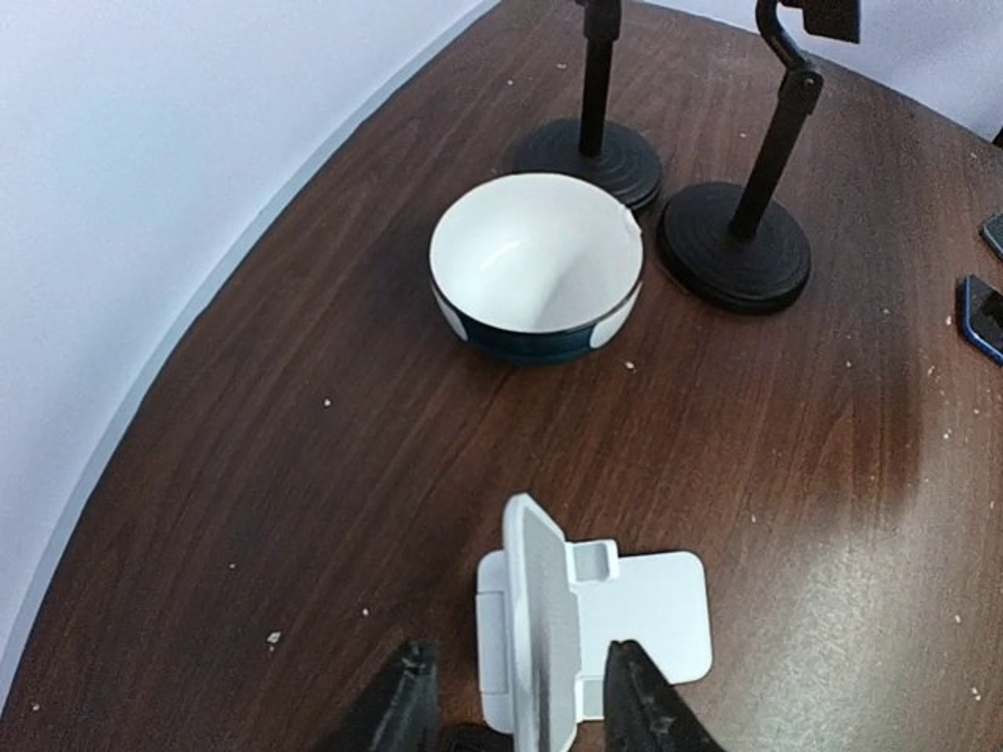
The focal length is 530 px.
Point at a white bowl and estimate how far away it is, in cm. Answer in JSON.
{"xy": [538, 254], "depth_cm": 30.9}
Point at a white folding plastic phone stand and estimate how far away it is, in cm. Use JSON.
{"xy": [624, 603], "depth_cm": 24.0}
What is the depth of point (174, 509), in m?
0.271
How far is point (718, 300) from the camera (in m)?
0.313
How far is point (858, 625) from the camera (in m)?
0.231
